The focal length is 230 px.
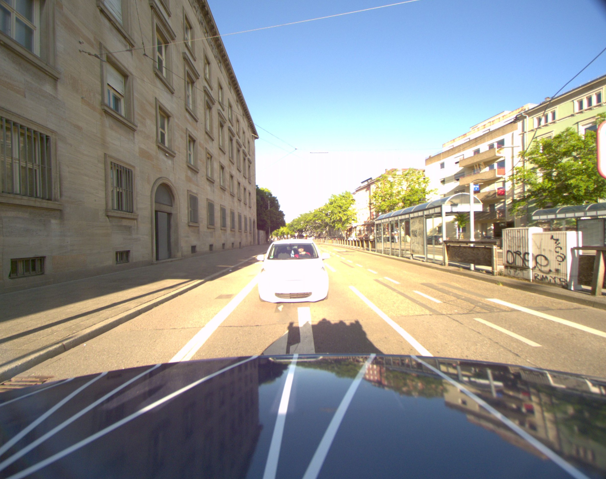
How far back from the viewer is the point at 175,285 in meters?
7.77

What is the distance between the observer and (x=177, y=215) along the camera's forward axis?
13.9 metres

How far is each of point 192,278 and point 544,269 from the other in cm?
1094

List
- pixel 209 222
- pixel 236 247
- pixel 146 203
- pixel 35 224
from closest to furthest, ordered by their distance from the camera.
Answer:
1. pixel 35 224
2. pixel 146 203
3. pixel 209 222
4. pixel 236 247

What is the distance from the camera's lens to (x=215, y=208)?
20.4 meters

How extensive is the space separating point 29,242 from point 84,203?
2.17 m

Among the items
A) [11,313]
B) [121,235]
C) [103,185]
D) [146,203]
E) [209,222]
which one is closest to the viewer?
[11,313]

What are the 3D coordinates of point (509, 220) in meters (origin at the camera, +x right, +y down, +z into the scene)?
(26.77, -2.43, 30.61)

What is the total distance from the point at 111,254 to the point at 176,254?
502cm

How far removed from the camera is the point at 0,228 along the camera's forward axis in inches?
216

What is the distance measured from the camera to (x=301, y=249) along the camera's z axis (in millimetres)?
6570

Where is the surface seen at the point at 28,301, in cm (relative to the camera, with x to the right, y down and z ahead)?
(-681, 154, 543)

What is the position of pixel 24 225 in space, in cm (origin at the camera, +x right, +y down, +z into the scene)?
(-764, -39, 600)

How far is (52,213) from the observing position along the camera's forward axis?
6.61m

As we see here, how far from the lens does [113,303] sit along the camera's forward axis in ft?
18.3

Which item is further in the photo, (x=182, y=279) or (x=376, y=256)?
(x=376, y=256)

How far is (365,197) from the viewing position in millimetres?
65567

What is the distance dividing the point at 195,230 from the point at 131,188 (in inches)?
258

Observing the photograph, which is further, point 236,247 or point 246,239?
point 246,239

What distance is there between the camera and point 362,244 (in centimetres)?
2182

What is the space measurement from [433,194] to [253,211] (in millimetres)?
30966

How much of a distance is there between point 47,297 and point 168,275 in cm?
361

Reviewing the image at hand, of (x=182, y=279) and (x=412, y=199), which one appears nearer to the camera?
(x=182, y=279)
